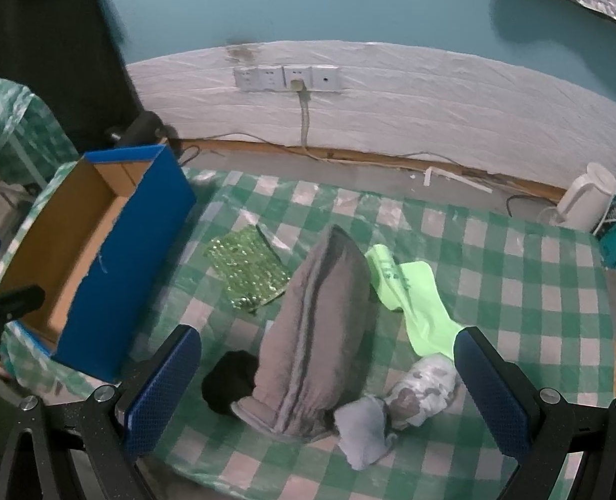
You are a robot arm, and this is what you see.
- am i right that the spot at column 120, row 154 is further from camera than the spot at column 545, row 349
- yes
- How far away does the spot at column 332, row 230 sit from the point where this was shot?
- 0.287 m
- What's the distance from my viewpoint to the spot at column 230, row 1?
- 0.628 m
- Guess how far the spot at column 548, row 395 is from the lens.
- 0.058 m
- checking depth order, the spot at column 476, row 47 or the spot at column 331, row 458 nearer the camera?
- the spot at column 331, row 458
- what is distance between the spot at column 120, row 154 and the spot at column 476, row 47
- 0.800 m
- Checking: how far is the spot at column 545, row 349 from the spot at column 332, row 230?
- 0.289 m
